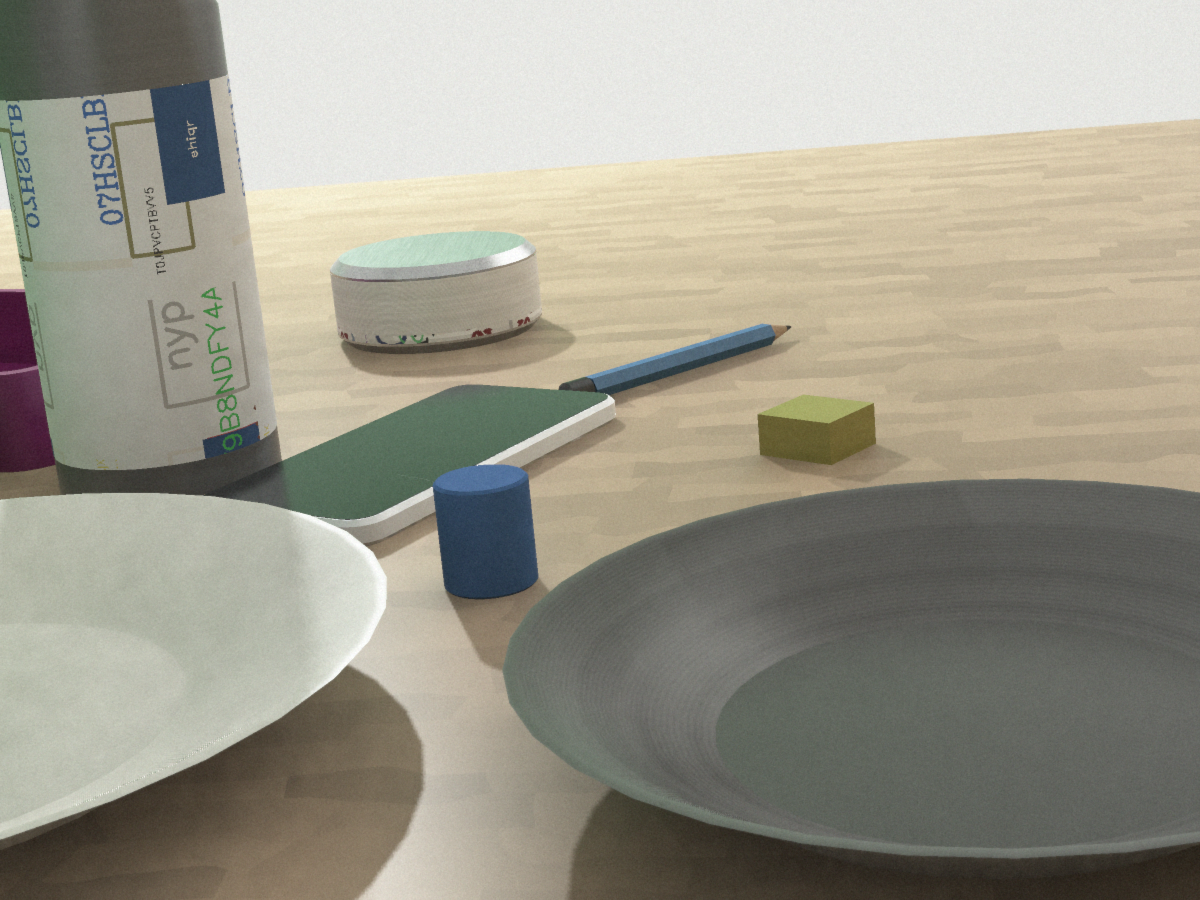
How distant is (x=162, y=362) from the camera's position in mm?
561

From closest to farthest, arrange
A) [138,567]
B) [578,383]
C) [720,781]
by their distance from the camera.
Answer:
1. [720,781]
2. [138,567]
3. [578,383]

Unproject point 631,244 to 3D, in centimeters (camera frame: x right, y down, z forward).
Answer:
(1.6, -10.3, 95.1)

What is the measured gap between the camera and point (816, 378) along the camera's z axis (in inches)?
26.07

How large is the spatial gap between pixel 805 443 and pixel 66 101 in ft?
0.77

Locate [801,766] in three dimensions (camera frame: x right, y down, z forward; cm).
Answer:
(3.8, 6.0, 36.3)

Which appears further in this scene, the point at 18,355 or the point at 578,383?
the point at 18,355

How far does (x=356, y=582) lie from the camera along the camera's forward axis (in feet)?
1.42

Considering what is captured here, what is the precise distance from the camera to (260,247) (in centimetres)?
104.4

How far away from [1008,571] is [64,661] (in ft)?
0.73

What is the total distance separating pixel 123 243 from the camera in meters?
0.55

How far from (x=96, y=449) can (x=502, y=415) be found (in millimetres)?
129

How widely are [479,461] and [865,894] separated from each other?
269mm

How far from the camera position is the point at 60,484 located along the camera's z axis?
59.0 cm

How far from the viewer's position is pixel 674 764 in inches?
14.06

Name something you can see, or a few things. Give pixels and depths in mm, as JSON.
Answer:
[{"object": "phone", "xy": [417, 448], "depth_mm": 589}, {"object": "block", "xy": [817, 429], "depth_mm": 562}]

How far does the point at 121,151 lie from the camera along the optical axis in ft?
1.78

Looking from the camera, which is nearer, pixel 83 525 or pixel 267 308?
pixel 83 525
